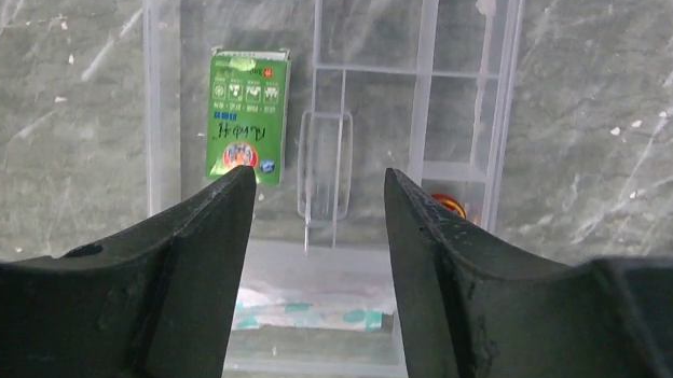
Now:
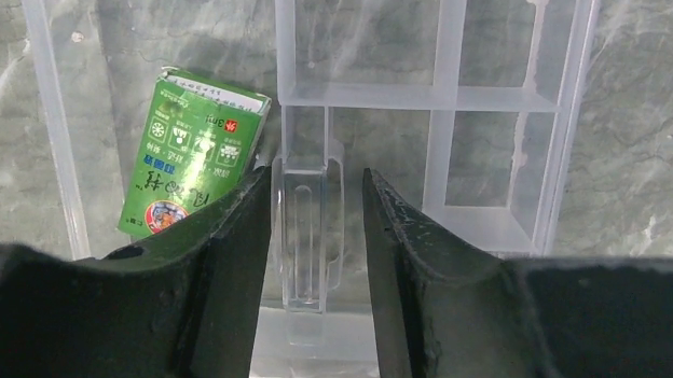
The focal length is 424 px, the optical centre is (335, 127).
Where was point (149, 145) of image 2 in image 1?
[215, 104]
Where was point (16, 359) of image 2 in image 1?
on the gripper
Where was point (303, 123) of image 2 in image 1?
[324, 93]
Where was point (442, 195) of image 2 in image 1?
[423, 153]
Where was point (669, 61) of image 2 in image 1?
[578, 58]
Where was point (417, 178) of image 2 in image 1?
[405, 139]
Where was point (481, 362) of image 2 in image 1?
on the gripper
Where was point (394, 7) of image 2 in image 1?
[390, 13]
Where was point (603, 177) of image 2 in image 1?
[539, 142]
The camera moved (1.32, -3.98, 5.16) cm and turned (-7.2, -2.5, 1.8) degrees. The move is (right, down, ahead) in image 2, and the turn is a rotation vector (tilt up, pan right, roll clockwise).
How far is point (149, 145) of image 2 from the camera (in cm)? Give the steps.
In image 1: (215, 104)
Lens distortion: small
Corrected for the turn = (215, 104) rotated by (7.2, 2.5, -1.8) degrees = (232, 54)
Parallax in y = 54 − 145 = -91 px
Pixels from centre = 54 − 127 = -73 px
Depth = (focal length × move down − pixels from centre × move ahead) / parallax = (424 × (-3.98) − (-73) × 5.16) / (-91) = (-1687.52 − (-376.68)) / (-91) = -1310.84 / (-91) = 14.4 cm
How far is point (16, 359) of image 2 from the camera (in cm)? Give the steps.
In image 1: it moves with the camera, so can't triangulate
Estimated depth ≈ 3.0 cm
